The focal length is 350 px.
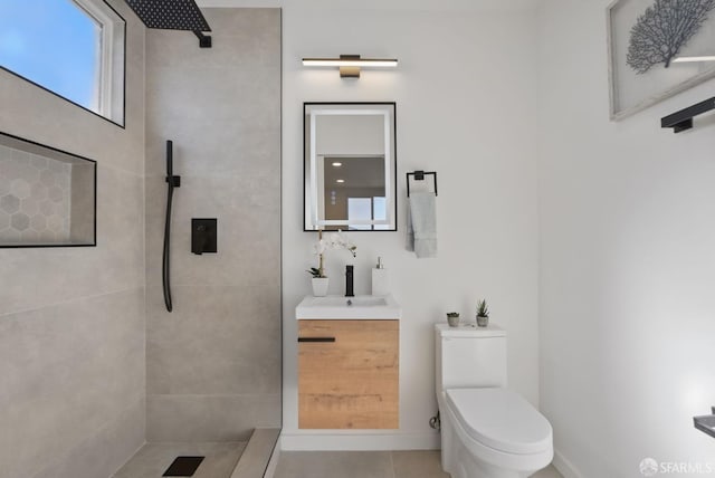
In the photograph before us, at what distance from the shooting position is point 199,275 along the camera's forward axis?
2.06 m

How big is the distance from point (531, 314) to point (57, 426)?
2438mm

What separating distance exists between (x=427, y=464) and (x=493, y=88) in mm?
2241

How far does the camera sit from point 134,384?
1.95m

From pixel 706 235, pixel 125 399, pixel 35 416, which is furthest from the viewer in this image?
pixel 125 399

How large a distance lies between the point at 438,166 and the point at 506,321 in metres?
1.03

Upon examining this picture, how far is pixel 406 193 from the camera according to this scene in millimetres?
2117

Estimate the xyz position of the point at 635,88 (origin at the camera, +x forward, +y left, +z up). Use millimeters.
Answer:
(1372, -1100, 596)

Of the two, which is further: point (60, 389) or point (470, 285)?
point (470, 285)

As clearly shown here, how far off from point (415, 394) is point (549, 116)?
1.82 meters

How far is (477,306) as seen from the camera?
2.10 meters

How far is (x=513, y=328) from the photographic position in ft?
6.95

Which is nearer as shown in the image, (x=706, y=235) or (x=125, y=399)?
(x=706, y=235)

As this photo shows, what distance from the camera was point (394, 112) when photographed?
6.91ft

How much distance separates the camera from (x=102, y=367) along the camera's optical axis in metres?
1.71

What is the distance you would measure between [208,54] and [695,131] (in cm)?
234

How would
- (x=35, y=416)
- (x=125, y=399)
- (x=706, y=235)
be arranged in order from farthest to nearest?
(x=125, y=399) → (x=35, y=416) → (x=706, y=235)

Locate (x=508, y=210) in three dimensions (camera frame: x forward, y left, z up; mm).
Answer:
(2129, -931, 175)

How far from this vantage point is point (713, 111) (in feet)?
3.52

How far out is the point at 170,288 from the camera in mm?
2037

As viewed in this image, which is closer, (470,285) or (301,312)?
(301,312)

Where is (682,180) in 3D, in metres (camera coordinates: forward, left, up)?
(1.19, -1.12, 0.20)

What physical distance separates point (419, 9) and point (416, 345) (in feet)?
6.70
